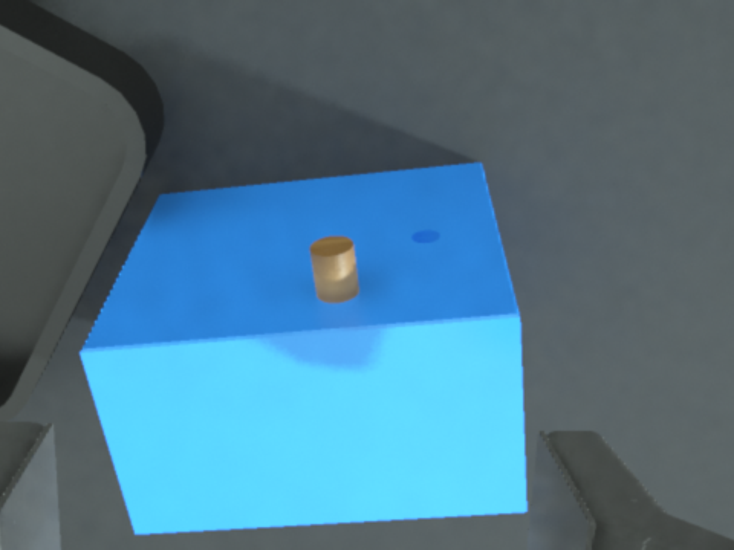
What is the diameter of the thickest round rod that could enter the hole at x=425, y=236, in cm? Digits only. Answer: 0.6
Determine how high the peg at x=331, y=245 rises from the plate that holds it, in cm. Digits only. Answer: 1.0
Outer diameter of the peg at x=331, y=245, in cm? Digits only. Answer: 0.8
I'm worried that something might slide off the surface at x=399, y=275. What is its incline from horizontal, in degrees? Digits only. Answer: 90
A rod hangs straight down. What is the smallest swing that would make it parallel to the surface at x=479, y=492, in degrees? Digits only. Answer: 90
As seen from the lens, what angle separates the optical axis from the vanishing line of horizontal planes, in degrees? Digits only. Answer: 61
